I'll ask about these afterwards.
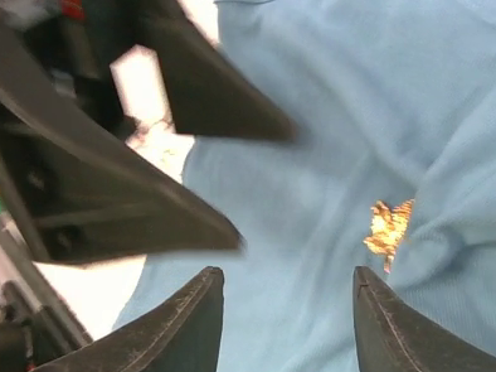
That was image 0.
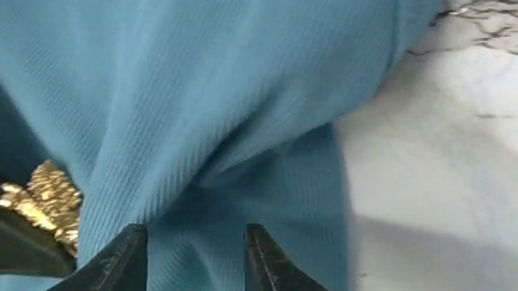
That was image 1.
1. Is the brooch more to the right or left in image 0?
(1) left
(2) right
(2)
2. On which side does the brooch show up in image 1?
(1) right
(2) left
(2)
